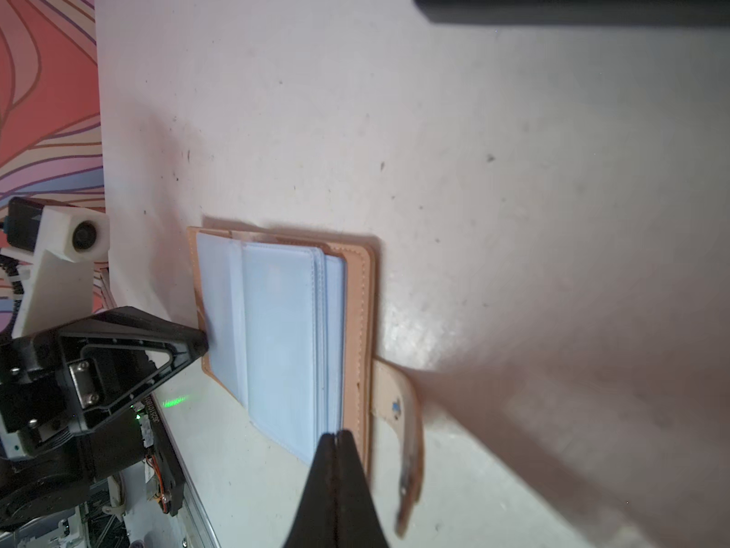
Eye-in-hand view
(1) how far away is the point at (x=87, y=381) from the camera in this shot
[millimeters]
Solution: 191 mm, roughly.
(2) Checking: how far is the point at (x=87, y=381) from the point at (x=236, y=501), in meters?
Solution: Around 0.137 m.
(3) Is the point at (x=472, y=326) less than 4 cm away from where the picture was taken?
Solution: no
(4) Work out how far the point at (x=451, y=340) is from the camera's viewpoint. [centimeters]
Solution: 10.1 cm or so.
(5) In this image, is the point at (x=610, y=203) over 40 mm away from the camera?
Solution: yes
